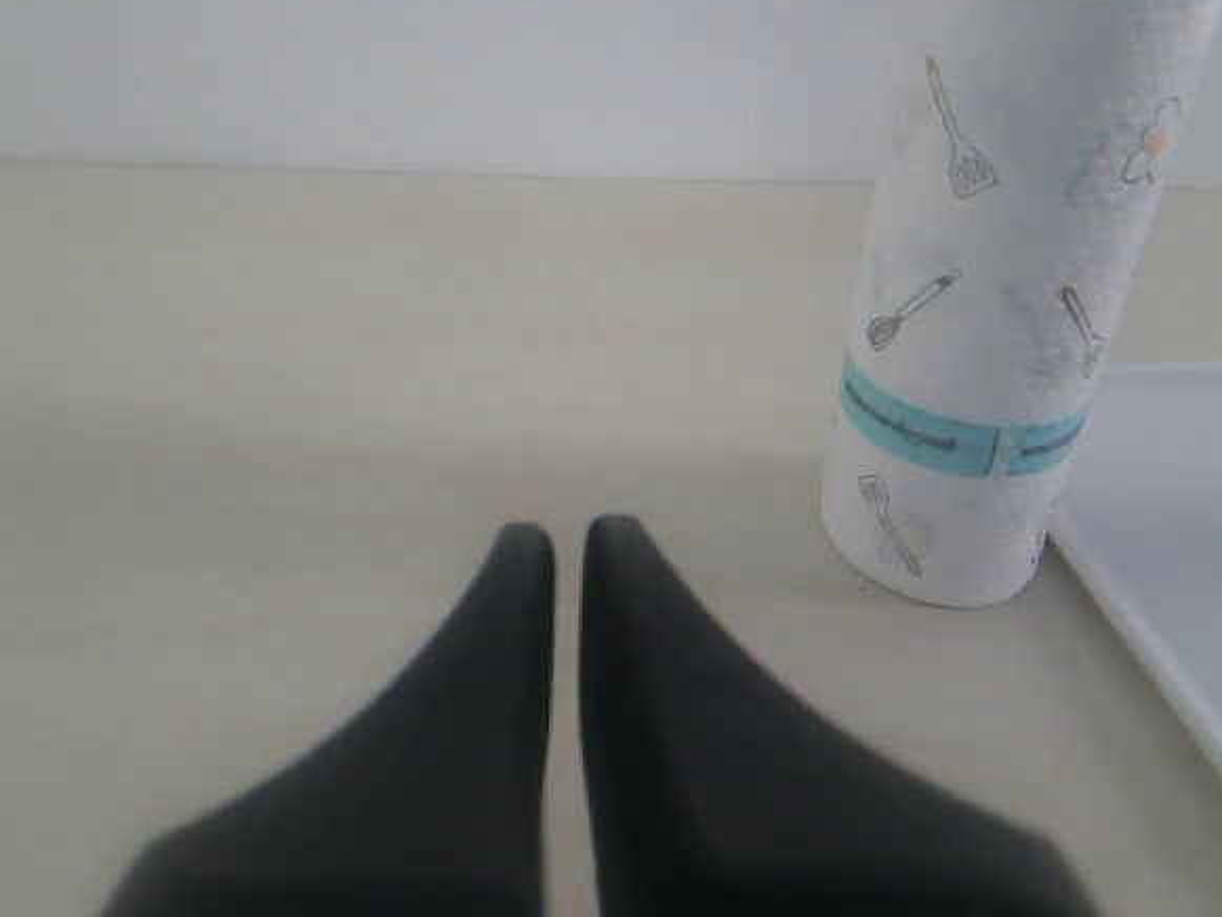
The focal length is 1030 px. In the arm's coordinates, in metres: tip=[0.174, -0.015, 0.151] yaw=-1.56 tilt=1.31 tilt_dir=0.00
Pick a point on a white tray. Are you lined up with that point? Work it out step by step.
White tray: at (1162, 537)
Spot straight below the gripper: below the picture
Error right in the picture ≈ 0.227 m
Error up in the picture ≈ 0.200 m
Picture right, in the arm's axes = (cos(yaw), sin(yaw)) = (cos(-1.56), sin(-1.56)) = (0.011, -1.000)
Picture up, in the arm's axes = (-sin(yaw), cos(yaw)) = (1.000, 0.011)
Move = error right * picture right + error up * picture up = 0.227 * (0.011, -1.000) + 0.200 * (1.000, 0.011) = (0.202, -0.225) m
New position = tip + move = (0.174, -0.015) + (0.202, -0.225) = (0.376, -0.240) m
Length of the move = sqrt(0.202^2 + (-0.225)^2) = 0.302 m
Lined up (within 0.02 m)? 0.302 >= 0.02, so no
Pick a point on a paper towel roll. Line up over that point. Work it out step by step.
Paper towel roll: at (993, 284)
Spot straight below the gripper: below the picture
Error right in the picture ≈ 0.124 m
Error up in the picture ≈ 0.179 m
Picture right, in the arm's axes = (cos(yaw), sin(yaw)) = (cos(-1.56), sin(-1.56)) = (0.011, -1.000)
Picture up, in the arm's axes = (-sin(yaw), cos(yaw)) = (1.000, 0.011)
Move = error right * picture right + error up * picture up = 0.124 * (0.011, -1.000) + 0.179 * (1.000, 0.011) = (0.180, -0.122) m
New position = tip + move = (0.174, -0.015) + (0.180, -0.122) = (0.354, -0.137) m
Length of the move = sqrt(0.180^2 + (-0.122)^2) = 0.217 m
Lined up before moving (within 0.02 m)? 0.217 >= 0.02, so no
